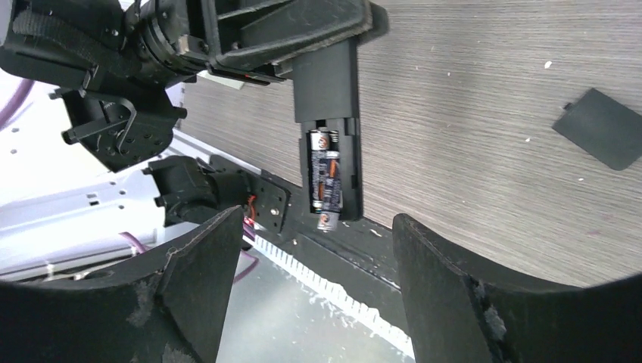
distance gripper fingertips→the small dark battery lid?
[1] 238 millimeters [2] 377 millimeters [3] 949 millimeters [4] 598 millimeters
[1]
